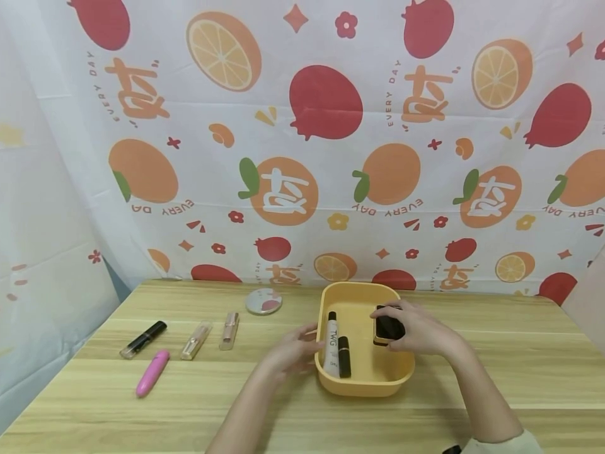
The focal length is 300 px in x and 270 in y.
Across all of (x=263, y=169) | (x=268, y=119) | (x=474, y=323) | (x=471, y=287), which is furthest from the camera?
(x=471, y=287)

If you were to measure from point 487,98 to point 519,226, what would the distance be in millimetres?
336

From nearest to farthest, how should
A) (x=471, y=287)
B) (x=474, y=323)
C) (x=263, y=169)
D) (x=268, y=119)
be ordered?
(x=268, y=119) < (x=263, y=169) < (x=474, y=323) < (x=471, y=287)

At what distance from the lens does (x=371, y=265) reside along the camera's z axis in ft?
2.172

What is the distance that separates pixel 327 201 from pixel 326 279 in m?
0.229

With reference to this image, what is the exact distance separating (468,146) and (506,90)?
10.8 centimetres

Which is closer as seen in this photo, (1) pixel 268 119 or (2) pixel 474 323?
(1) pixel 268 119

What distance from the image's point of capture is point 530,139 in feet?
1.583

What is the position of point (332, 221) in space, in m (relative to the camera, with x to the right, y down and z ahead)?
(0.061, -0.013, 0.594)

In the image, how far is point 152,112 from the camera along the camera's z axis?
1.633 feet

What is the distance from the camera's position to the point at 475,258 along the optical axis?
65.1cm

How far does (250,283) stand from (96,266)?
0.286 meters

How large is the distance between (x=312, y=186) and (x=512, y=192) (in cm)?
41.0

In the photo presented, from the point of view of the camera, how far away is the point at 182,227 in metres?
0.633

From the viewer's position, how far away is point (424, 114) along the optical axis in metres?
0.455

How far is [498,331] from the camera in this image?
0.583 m

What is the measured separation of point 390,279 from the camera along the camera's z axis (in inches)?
27.35

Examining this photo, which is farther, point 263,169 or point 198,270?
point 198,270

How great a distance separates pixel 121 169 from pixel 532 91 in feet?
2.314

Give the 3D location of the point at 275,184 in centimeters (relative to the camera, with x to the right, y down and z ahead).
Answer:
(-4.7, -8.5, 55.7)

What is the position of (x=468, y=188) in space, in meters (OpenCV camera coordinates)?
(0.323, -0.085, 0.536)

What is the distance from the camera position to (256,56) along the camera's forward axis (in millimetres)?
437
